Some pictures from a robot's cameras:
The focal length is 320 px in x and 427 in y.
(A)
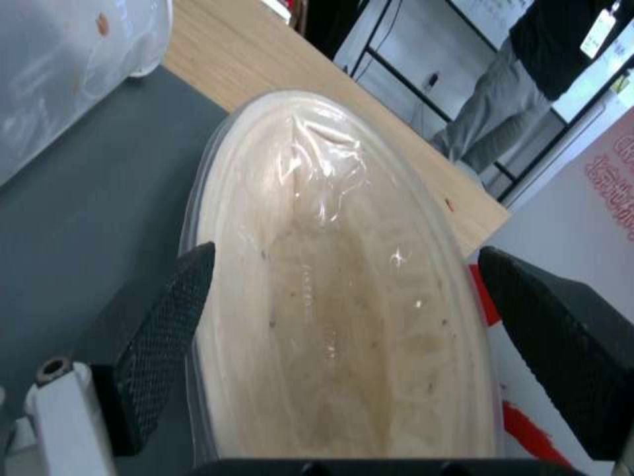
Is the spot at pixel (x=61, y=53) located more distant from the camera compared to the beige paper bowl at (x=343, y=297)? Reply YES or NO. NO
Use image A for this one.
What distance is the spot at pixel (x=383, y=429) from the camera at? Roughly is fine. 16 cm
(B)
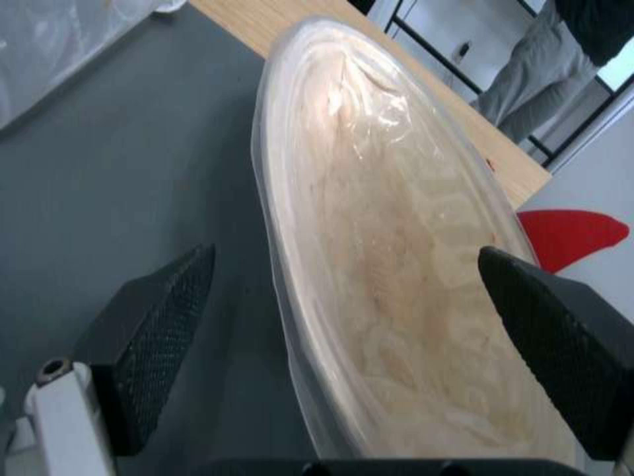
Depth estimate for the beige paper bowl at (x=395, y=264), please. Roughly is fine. 18 cm
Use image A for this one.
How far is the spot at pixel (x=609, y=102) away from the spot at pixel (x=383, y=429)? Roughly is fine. 316 cm
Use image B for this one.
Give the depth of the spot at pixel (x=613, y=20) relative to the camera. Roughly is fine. 127 cm
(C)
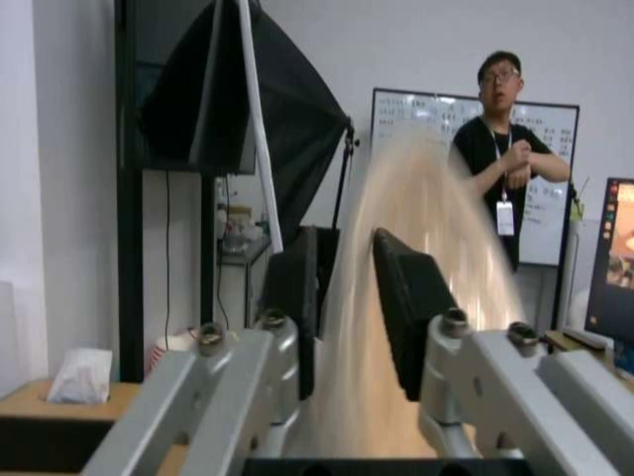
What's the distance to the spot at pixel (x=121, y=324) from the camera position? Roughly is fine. 76 cm
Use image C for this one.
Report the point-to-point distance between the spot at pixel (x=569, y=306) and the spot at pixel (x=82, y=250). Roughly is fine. 323 cm
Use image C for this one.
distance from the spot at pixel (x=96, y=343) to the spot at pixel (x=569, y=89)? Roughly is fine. 329 cm
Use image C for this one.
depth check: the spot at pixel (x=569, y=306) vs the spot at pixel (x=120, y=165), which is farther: the spot at pixel (x=569, y=306)
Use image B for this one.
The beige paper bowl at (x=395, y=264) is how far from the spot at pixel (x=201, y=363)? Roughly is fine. 11 cm
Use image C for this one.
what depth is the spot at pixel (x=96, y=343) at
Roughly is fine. 77 cm
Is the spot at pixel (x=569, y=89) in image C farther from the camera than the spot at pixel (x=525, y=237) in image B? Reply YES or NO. YES
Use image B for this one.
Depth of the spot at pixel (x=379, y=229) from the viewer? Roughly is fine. 19 cm
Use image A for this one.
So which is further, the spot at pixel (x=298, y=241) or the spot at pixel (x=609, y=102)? the spot at pixel (x=609, y=102)
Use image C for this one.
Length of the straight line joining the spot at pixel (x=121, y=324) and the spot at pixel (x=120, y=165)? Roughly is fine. 28 cm
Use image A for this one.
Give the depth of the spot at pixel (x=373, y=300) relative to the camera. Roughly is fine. 20 cm
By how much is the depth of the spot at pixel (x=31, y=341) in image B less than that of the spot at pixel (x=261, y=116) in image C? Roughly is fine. 97 cm
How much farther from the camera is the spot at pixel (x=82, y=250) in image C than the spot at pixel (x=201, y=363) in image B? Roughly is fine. 58 cm
